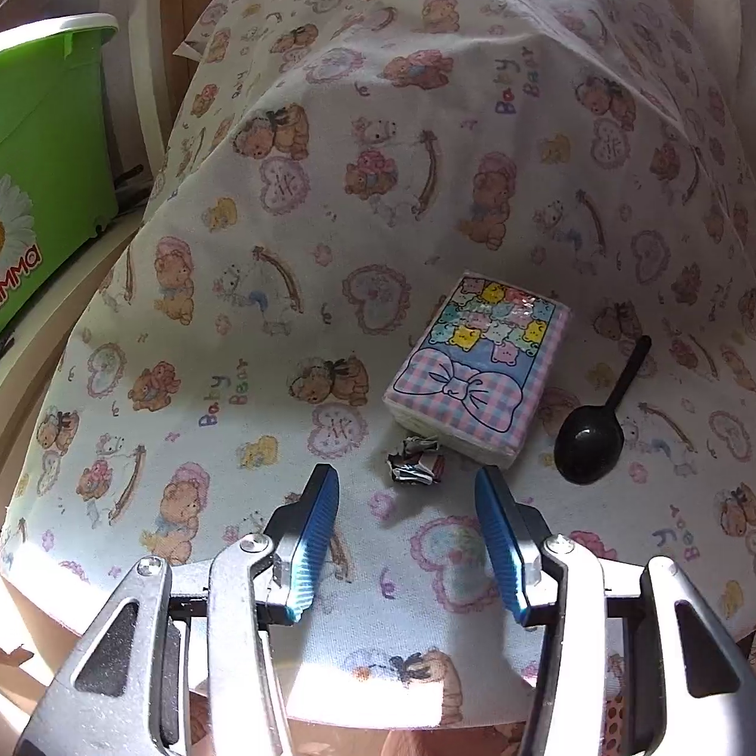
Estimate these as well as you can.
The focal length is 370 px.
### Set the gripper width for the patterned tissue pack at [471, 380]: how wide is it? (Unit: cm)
5 cm

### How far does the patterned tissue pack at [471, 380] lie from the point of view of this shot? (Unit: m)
0.13 m

